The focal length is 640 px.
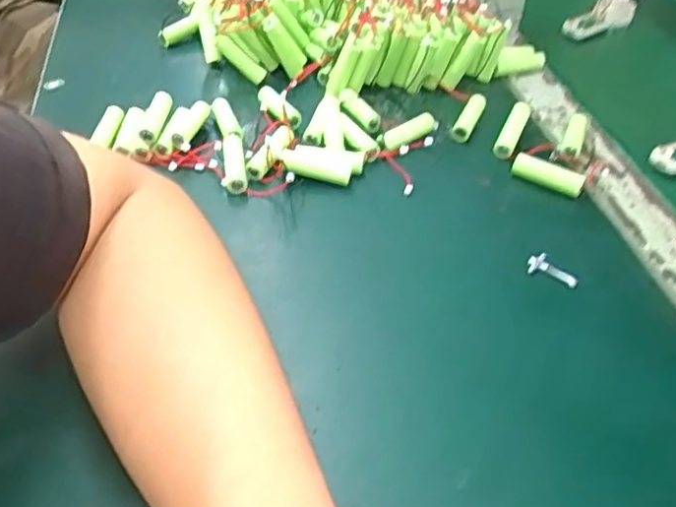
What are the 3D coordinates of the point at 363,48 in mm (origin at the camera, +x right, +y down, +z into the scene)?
(20, -162, 507)

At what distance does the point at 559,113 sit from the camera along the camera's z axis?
545mm

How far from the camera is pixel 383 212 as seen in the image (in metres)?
0.43

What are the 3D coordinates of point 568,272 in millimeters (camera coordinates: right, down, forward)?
(142, 12, 396)

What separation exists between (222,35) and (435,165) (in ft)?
0.68

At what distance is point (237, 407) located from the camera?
25.5 cm

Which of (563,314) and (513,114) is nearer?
(563,314)

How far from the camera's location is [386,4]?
558 millimetres

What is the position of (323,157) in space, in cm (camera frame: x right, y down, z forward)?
(-1.0, -6.8, 45.0)

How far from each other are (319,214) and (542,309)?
0.16 meters

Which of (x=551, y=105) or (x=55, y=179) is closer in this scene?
(x=55, y=179)

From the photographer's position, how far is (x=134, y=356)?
0.858 ft

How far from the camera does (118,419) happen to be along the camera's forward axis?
26.8 cm

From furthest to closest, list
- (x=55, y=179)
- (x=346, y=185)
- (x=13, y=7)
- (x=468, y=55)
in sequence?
(x=13, y=7), (x=468, y=55), (x=346, y=185), (x=55, y=179)

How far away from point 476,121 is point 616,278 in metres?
0.18

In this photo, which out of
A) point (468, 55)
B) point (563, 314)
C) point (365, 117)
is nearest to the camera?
point (563, 314)

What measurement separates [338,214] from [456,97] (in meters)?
0.18

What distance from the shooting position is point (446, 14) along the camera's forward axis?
54.5 centimetres

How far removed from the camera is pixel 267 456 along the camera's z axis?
0.24m

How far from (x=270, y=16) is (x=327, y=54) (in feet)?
0.18

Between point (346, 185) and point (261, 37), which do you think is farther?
point (261, 37)

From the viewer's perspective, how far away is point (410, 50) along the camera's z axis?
526 mm

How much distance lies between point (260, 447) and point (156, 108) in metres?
0.33
